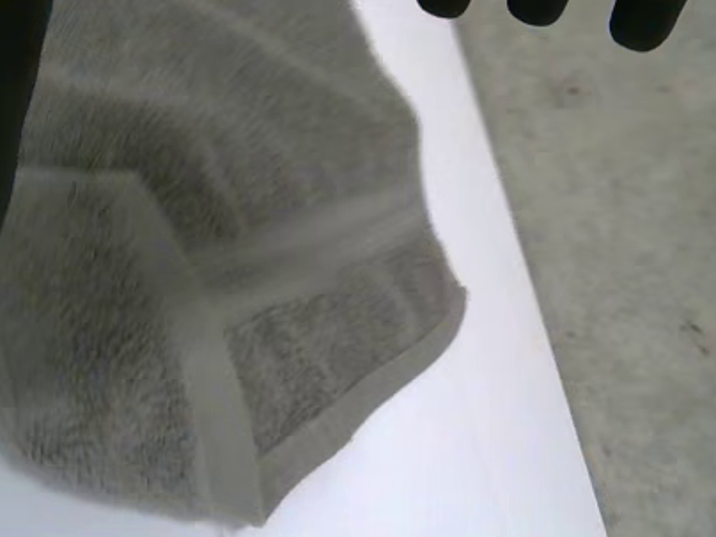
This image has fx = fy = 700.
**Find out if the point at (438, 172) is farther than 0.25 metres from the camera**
Yep

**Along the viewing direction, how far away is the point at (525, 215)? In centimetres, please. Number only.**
58

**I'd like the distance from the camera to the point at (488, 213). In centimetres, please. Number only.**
55

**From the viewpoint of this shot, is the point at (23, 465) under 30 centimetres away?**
Yep

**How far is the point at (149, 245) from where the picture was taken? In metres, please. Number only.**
0.23

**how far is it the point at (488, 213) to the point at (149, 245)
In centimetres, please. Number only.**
36

